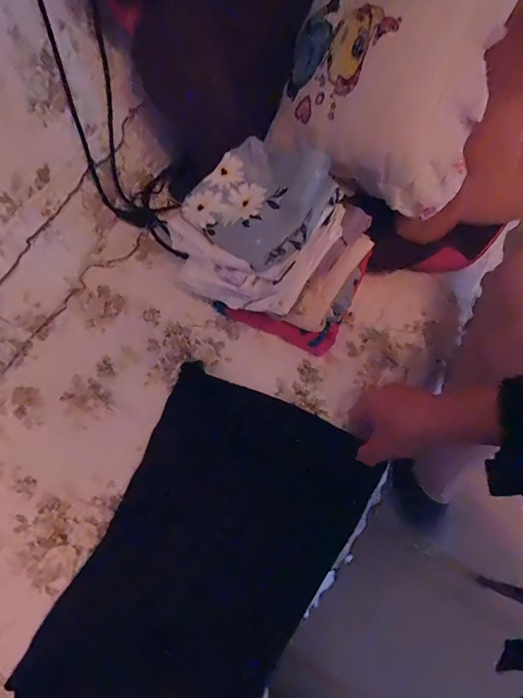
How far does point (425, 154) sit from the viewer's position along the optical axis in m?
0.54

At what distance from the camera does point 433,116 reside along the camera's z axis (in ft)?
1.74

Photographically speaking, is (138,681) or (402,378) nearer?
(138,681)

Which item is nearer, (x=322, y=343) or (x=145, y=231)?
(x=322, y=343)

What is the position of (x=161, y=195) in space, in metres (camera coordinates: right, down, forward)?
(-0.171, -0.263, 0.754)

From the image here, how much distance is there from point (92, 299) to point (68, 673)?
18.81 inches

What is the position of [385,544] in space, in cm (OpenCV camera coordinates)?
(21.5, 34.0, 76.6)

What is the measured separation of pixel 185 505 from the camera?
59.5 cm

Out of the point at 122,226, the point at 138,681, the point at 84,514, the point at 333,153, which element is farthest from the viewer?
the point at 122,226

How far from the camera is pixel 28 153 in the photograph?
572 millimetres

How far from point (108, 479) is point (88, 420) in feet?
0.29

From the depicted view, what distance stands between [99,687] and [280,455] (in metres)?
0.33

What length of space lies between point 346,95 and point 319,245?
20.7 centimetres

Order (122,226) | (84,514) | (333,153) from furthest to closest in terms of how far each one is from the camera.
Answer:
(122,226) > (333,153) > (84,514)

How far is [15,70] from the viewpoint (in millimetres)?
531

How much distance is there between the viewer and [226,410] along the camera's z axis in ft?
2.00

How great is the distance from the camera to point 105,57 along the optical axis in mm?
617

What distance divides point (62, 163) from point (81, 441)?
38.2cm

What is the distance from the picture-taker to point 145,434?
1.946 feet

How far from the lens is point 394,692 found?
0.68m

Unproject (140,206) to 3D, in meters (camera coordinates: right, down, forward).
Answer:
(-0.196, -0.231, 0.715)

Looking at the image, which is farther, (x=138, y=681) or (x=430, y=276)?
(x=430, y=276)

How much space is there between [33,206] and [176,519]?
46.0cm
